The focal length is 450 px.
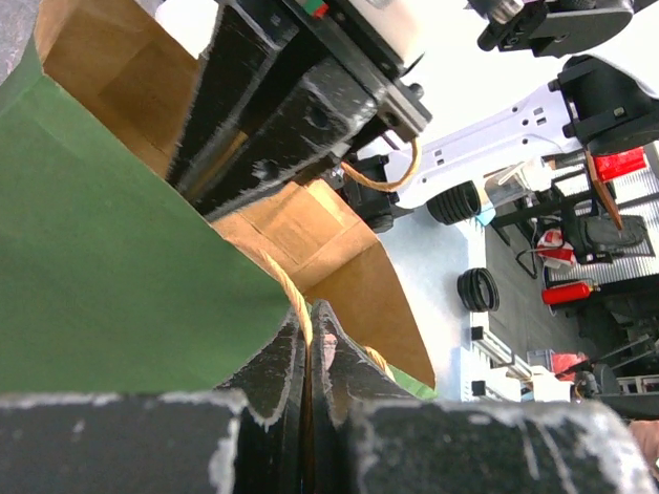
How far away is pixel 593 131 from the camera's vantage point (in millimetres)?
411

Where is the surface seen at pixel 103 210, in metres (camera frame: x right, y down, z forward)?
(-0.067, -0.011, 0.132)

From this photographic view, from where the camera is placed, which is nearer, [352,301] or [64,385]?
[64,385]

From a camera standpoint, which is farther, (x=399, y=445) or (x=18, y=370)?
(x=18, y=370)

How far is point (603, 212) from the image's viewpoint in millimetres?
3829

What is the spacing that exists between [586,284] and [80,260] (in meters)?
4.751

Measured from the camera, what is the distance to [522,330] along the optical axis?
358.7 centimetres

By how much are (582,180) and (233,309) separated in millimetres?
4249

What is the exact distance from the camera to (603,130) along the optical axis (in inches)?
16.09

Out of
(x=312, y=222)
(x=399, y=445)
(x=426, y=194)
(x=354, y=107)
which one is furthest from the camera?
(x=426, y=194)

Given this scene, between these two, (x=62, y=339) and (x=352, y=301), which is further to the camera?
(x=352, y=301)

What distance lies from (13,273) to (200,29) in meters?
0.346

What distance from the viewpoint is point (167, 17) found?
0.392 m

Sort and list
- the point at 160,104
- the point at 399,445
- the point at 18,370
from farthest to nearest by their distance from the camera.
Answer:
1. the point at 160,104
2. the point at 18,370
3. the point at 399,445

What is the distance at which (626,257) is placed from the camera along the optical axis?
13.464 feet

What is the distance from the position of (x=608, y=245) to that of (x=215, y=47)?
14.255 ft

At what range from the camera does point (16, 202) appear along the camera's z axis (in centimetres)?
12.6

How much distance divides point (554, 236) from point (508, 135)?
4312 mm

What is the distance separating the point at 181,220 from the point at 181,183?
38 millimetres

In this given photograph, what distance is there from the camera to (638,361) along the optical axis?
438.7 cm

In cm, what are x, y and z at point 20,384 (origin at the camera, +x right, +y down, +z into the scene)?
(-11.2, 5.0, 16.0)

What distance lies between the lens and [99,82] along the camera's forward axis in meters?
0.206

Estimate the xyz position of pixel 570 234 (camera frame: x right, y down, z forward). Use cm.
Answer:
(209.2, -10.9, 400.2)
